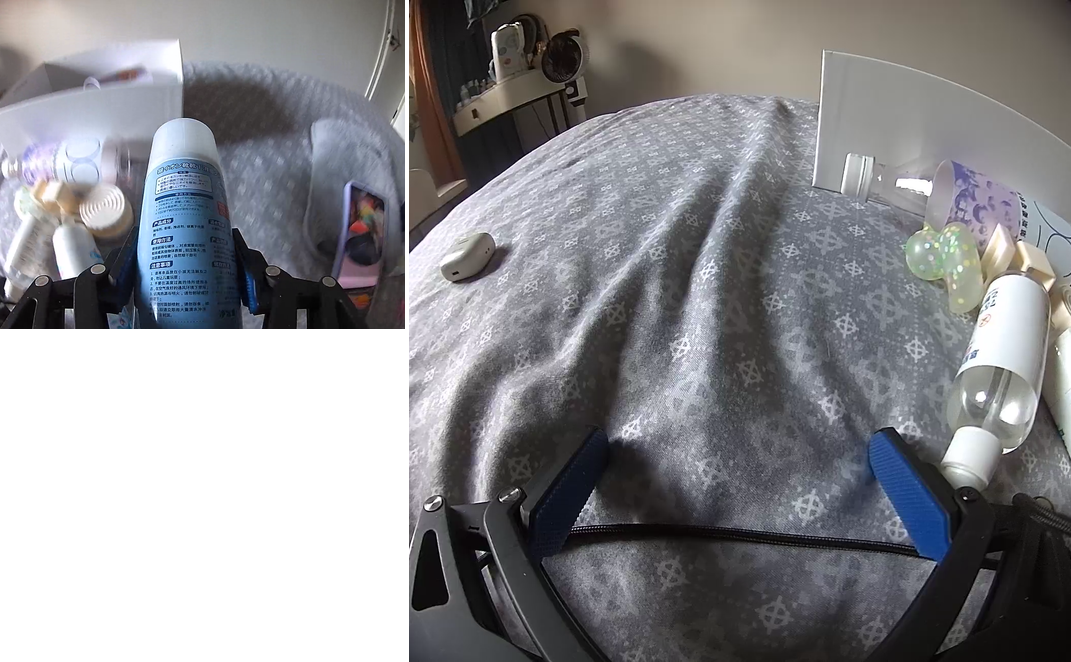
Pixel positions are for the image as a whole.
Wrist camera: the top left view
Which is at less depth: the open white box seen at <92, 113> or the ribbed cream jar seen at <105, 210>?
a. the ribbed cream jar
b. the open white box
a
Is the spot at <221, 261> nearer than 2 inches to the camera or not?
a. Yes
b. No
b
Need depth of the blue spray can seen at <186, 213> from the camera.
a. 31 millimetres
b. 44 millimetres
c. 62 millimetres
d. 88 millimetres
d
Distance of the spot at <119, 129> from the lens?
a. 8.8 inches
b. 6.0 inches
a
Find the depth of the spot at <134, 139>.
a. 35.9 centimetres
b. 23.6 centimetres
b
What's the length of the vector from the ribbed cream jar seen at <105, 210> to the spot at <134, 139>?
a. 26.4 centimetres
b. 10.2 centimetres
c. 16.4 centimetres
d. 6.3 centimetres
b
